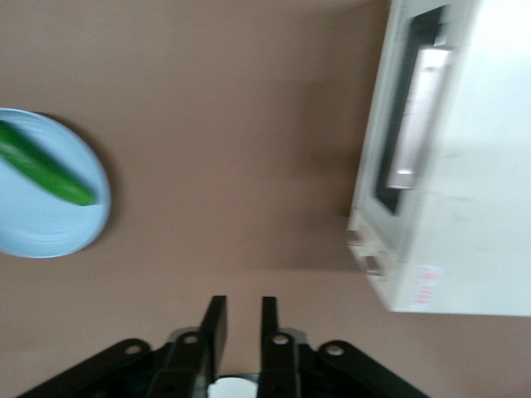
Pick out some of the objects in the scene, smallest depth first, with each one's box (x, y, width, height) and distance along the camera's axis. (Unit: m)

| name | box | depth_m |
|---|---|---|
| white toaster oven | [348, 0, 183, 315] | 0.323 |
| green cucumber | [0, 120, 95, 86] | 0.423 |
| light blue plate | [0, 108, 110, 150] | 0.496 |

